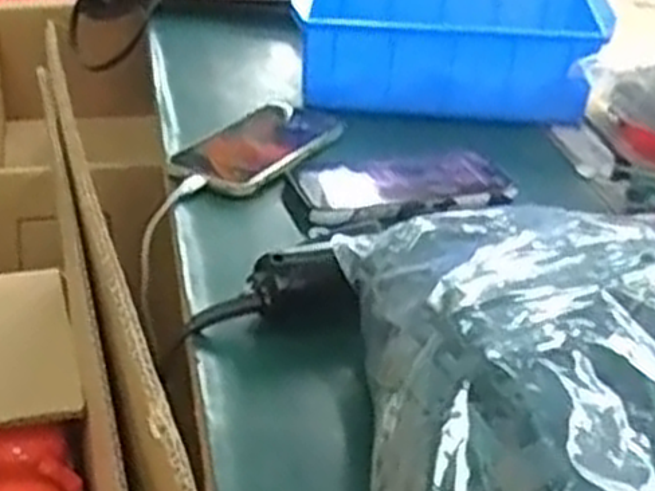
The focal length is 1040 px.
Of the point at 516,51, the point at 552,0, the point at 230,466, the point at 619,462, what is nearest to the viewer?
the point at 619,462

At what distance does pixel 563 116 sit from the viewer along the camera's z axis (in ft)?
2.879

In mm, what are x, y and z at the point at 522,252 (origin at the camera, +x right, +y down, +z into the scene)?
(88, 4, 489)

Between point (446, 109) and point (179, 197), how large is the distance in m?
0.254

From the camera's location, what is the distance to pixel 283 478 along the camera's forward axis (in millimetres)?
494

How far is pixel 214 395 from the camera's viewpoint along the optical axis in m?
0.547

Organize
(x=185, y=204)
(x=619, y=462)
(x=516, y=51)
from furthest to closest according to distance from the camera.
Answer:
(x=516, y=51) > (x=185, y=204) > (x=619, y=462)

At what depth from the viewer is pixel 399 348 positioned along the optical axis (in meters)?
0.468

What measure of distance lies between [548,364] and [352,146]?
426mm

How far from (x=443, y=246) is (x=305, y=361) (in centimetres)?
10.3

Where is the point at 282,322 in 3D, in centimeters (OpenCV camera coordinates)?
(-2.6, 4.4, 59.8)

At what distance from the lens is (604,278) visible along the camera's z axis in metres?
0.453

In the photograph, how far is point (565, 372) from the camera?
15.47 inches

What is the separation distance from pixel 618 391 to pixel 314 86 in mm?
516

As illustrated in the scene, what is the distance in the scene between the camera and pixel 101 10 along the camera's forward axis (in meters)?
1.130

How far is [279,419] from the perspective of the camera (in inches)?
21.15

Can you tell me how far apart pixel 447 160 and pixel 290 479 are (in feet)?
1.147

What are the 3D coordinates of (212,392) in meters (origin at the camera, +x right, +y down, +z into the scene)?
(-0.061, 0.078, 0.548)

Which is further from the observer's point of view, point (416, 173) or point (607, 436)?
point (416, 173)

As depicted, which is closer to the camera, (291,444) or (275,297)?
(291,444)

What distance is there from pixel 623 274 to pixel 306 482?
0.171 meters

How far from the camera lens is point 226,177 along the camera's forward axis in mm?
752

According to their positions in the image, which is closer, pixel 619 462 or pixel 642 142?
pixel 619 462
